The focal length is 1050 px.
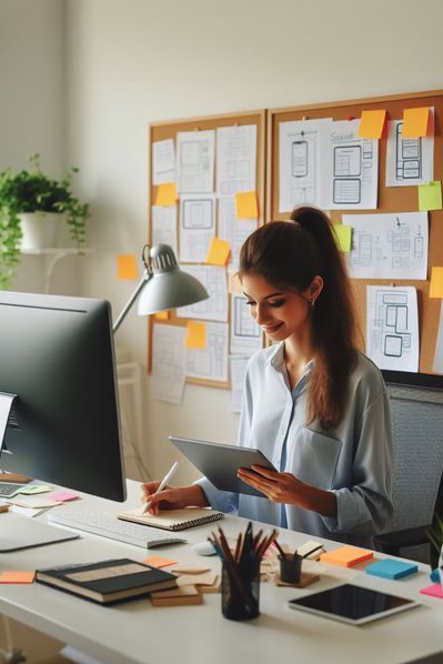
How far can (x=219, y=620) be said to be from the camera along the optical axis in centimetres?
154

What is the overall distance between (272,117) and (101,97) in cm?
101

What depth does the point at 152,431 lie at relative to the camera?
412cm

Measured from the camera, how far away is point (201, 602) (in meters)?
1.63

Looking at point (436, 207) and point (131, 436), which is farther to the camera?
point (131, 436)

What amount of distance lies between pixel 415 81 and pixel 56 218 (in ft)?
5.50

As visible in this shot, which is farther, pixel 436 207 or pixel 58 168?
pixel 58 168

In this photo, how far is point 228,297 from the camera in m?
3.74

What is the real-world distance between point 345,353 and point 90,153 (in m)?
2.33

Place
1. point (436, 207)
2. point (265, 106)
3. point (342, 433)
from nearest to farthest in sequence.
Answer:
point (342, 433), point (436, 207), point (265, 106)

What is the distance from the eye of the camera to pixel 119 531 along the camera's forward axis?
2.02 m

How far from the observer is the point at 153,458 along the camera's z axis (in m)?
4.13

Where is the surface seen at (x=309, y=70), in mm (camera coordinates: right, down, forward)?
(282, -840, 3384)

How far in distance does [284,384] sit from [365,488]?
0.31m

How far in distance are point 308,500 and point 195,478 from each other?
1944mm

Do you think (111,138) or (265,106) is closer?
(265,106)

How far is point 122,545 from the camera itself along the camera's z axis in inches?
76.9

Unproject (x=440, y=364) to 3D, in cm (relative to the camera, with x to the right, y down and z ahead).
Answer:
(63, 9, 301)

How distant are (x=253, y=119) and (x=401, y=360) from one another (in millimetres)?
1020

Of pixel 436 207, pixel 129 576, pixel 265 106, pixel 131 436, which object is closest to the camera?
pixel 129 576

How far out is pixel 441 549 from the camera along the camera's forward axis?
5.80ft

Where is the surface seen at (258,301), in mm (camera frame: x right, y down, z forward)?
(77, -64, 2201)

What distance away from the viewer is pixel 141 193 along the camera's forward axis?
4.09 metres
